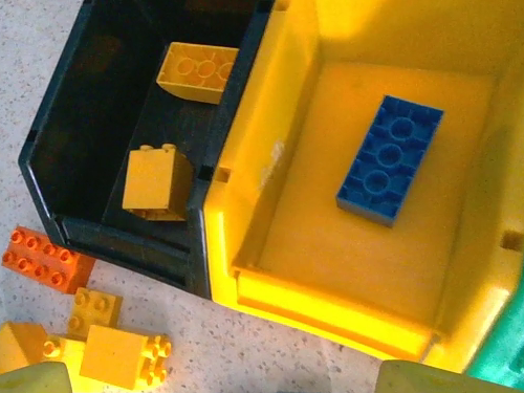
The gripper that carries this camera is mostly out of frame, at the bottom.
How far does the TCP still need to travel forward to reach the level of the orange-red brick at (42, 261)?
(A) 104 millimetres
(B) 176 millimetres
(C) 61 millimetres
B
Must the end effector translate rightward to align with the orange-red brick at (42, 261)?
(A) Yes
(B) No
B
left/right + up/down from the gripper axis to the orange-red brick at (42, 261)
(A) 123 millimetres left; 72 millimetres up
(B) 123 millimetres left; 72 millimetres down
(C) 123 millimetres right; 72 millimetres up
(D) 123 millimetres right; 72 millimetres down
B
